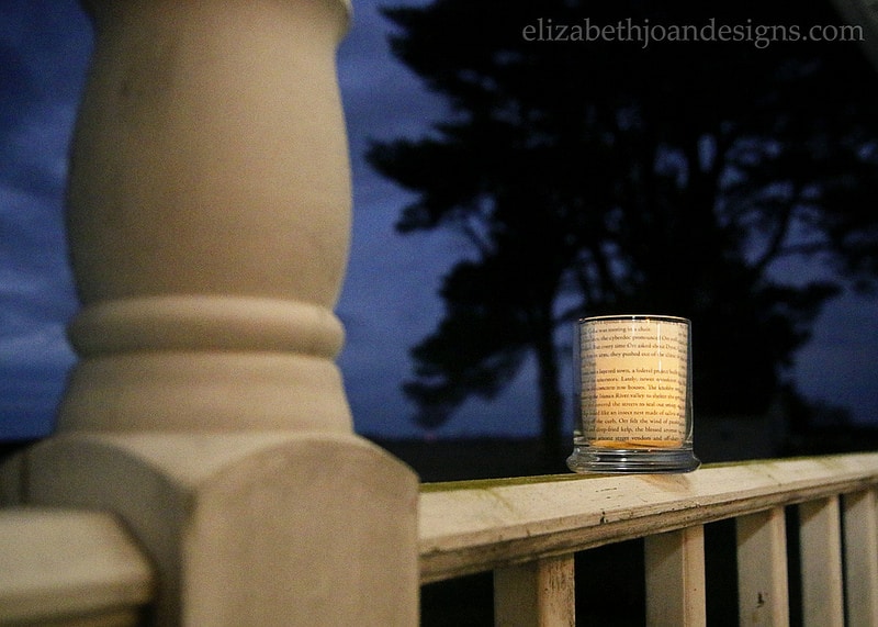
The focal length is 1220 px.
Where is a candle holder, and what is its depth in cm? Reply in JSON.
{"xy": [633, 395], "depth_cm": 79.0}
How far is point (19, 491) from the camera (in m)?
0.652
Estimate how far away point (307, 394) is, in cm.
65.3
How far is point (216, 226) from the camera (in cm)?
64.5
